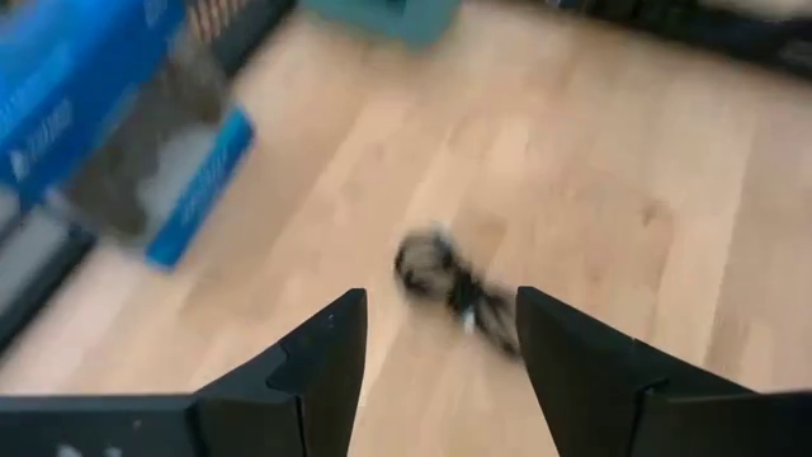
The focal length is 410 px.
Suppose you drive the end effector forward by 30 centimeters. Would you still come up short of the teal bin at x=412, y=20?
Yes
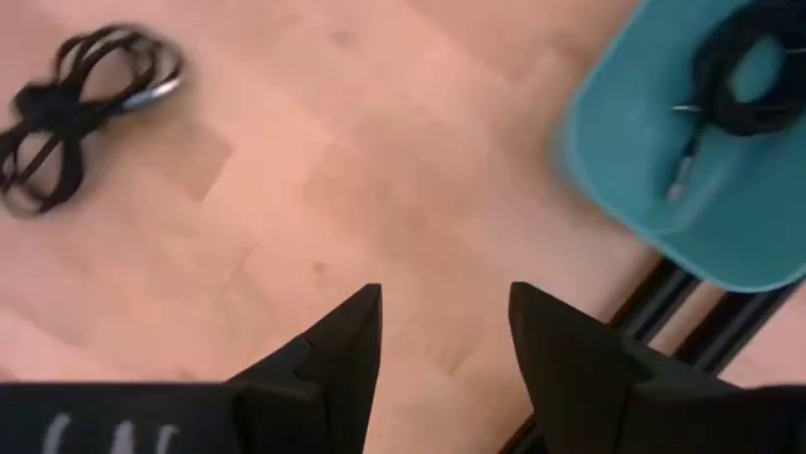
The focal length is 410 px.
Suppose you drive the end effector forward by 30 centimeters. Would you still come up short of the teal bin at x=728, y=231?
No
